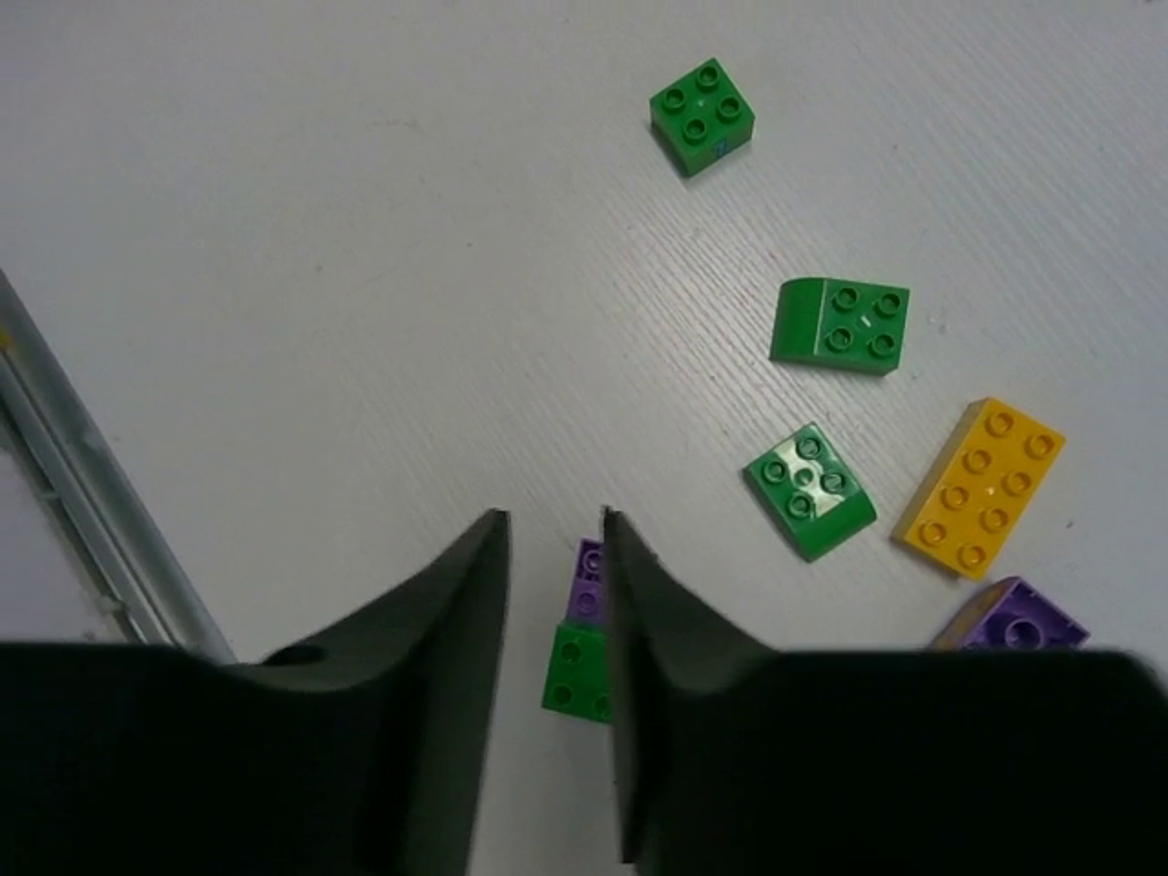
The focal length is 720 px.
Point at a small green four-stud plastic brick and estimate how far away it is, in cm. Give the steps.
Position in the image: (836, 323)
Opposite edges: (776, 316), (905, 332)
Apparent span = √((905 - 776)² + (332 - 316)²) = 130 px
True span ≈ 4.9 cm
Depth = focal length · true span / apparent span = 720 · 4.9 / 130 = 27.1 cm
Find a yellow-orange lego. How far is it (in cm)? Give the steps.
Position in the image: (991, 466)
Opposite edges: (935, 559), (1023, 413)
Apparent span = √((1023 - 935)² + (559 - 413)²) = 170 px
True span ≈ 6.3 cm
Depth = focal length · true span / apparent span = 720 · 6.3 / 170 = 26.7 cm
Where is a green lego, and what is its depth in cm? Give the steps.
Position in the image: (703, 117)
Opposite edges: (666, 141), (739, 93)
Apparent span = √((739 - 666)² + (141 - 93)²) = 87 px
True span ≈ 3.4 cm
Depth = focal length · true span / apparent span = 720 · 3.4 / 87 = 28.1 cm
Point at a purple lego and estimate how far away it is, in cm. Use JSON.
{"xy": [586, 603], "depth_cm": 28.3}
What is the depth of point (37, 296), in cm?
35.2
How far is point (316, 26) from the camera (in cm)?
33.9
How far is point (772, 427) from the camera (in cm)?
29.7
